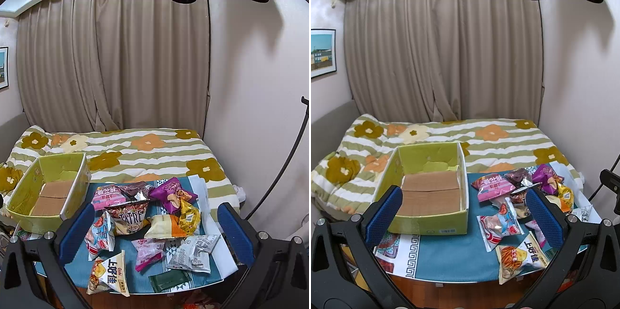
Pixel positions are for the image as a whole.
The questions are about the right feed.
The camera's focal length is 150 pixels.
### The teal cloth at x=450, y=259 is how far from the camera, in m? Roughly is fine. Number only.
0.29

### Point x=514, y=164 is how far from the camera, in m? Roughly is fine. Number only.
0.86

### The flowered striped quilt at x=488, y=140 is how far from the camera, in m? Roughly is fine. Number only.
1.10

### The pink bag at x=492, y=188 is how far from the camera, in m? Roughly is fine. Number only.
0.41

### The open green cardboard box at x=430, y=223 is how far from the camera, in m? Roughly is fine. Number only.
0.31

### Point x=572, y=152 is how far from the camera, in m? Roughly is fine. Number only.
0.88

